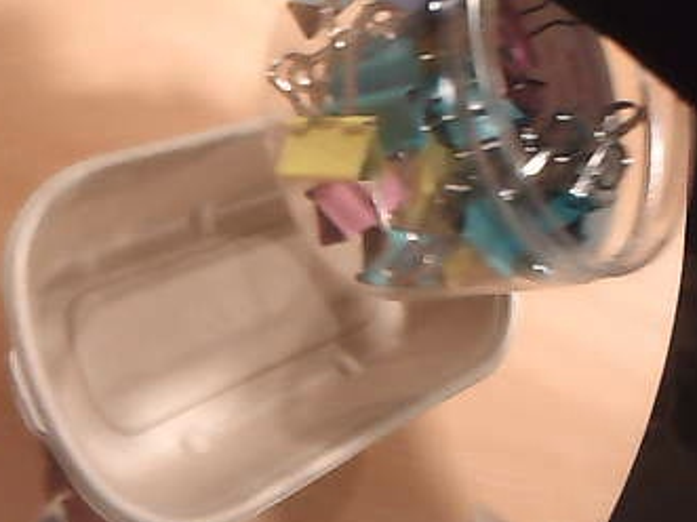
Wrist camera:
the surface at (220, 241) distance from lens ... 14.0 in.
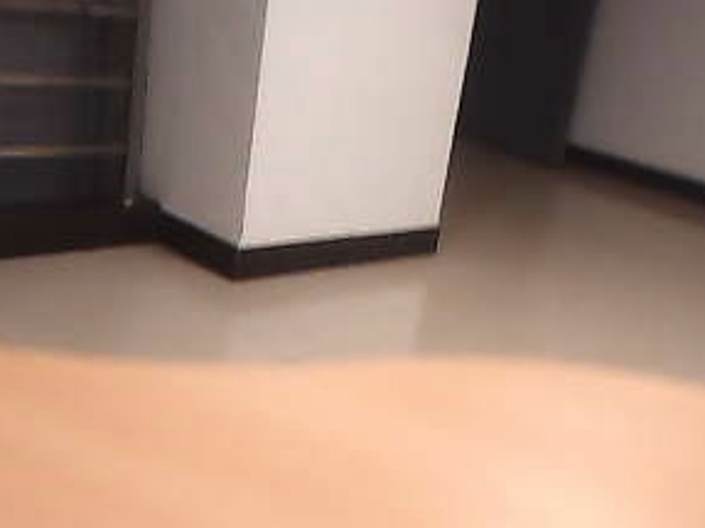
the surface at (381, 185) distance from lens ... 143.2 in.
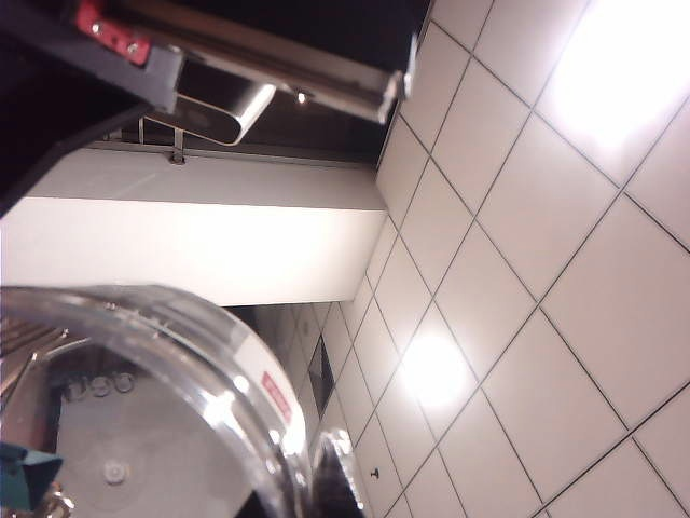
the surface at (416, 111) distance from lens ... 115.0 in.
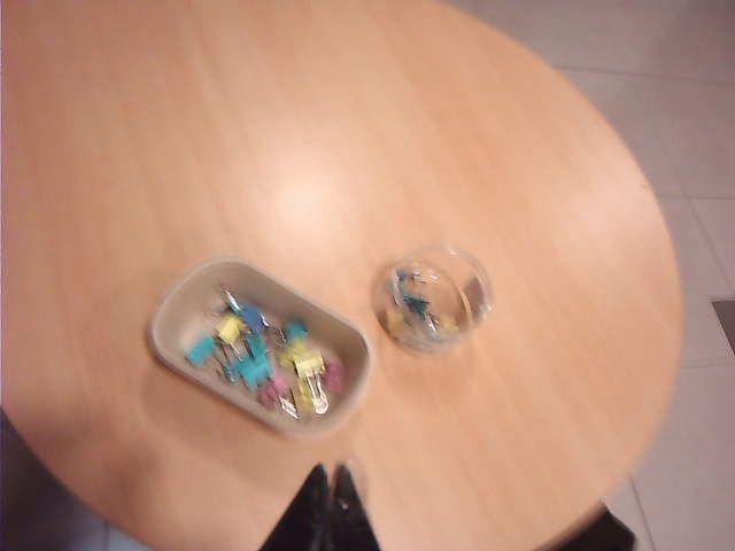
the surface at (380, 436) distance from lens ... 18.9 in.
